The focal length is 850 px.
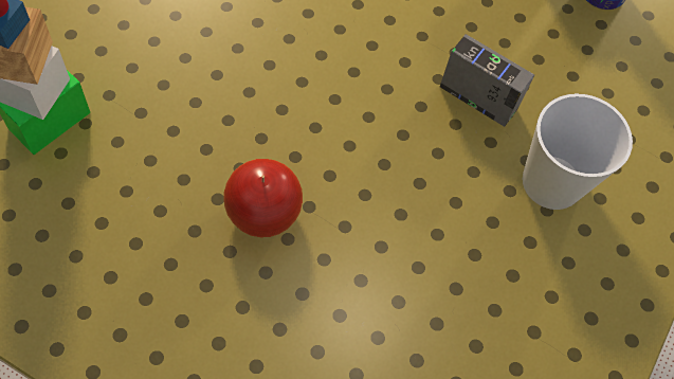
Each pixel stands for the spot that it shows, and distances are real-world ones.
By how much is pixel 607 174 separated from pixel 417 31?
28.9cm

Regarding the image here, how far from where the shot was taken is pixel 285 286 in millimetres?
820

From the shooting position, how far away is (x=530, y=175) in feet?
2.800

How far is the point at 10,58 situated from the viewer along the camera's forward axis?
738 millimetres

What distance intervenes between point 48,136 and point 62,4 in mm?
180

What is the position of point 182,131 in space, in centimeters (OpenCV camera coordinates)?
(-16.2, -6.1, 88.8)

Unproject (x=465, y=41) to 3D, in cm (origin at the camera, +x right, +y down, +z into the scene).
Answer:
(13.1, -15.1, 88.1)

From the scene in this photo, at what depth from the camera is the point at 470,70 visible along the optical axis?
880 mm

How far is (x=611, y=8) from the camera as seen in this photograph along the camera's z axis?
993mm

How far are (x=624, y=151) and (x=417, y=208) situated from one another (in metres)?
0.203

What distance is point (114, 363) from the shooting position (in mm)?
774

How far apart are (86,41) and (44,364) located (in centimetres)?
36.2

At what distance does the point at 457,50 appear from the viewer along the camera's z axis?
876mm

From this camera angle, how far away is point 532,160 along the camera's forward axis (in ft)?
2.733

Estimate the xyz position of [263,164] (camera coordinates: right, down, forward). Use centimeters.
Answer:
(-6.9, -2.4, 80.3)

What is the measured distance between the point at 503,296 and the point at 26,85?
0.493 metres

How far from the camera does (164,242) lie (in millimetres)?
831
